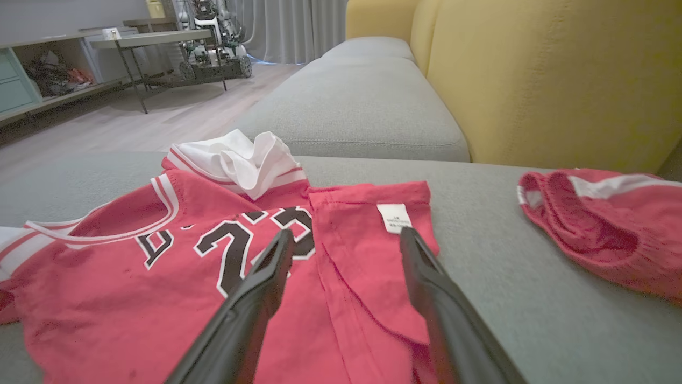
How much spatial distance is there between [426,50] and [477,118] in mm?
960

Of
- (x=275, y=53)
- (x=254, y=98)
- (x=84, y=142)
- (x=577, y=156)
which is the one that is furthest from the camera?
(x=275, y=53)

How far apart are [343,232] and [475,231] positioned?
0.124 meters

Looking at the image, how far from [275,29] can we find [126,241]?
338.4 centimetres

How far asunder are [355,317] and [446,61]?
0.919m

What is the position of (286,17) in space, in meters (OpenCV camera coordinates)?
(-0.596, -1.913, 2.901)

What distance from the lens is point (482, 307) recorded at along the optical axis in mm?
177

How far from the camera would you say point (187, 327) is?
170mm

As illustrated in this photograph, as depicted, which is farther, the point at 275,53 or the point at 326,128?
the point at 275,53

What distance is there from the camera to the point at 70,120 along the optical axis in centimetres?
168.8

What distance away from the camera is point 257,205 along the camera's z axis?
0.248 meters

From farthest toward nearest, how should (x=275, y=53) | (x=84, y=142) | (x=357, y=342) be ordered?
1. (x=275, y=53)
2. (x=84, y=142)
3. (x=357, y=342)

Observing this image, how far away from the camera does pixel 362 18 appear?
7.202 ft

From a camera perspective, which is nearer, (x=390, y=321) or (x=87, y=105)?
(x=390, y=321)

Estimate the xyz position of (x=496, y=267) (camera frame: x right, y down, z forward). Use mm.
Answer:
(120, 58, 203)

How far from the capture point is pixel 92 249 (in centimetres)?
20.9

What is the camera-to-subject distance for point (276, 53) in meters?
3.112

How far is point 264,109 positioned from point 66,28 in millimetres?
2292

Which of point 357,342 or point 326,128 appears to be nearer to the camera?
point 357,342

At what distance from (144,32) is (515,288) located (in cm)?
295.9

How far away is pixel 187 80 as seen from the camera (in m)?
2.238

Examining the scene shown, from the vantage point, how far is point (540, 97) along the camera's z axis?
0.406m

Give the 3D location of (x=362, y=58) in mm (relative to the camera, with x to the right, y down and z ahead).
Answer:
(98, -586, 1172)
